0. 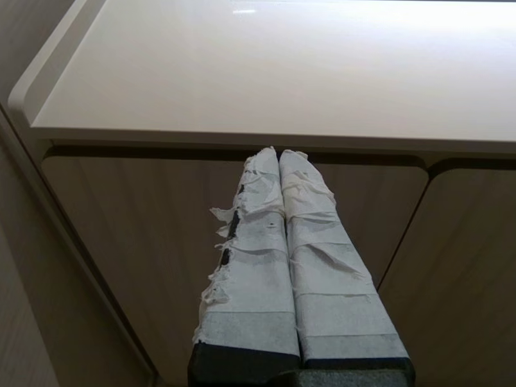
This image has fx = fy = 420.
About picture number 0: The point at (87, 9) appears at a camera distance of 51.3 centimeters.
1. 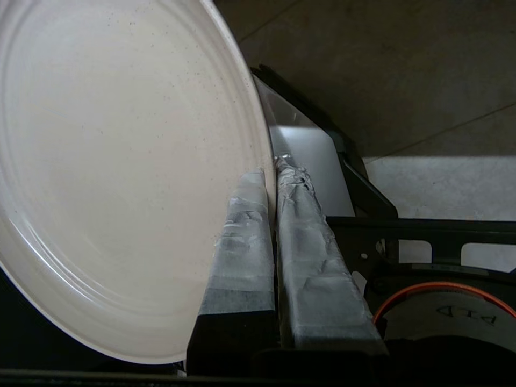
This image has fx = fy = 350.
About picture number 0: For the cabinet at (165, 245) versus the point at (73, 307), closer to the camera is the cabinet at (165, 245).
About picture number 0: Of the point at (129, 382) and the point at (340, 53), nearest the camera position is the point at (340, 53).
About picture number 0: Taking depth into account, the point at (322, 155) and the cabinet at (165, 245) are 25.3 centimeters apart.
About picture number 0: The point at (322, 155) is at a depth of 42.4 centimeters.
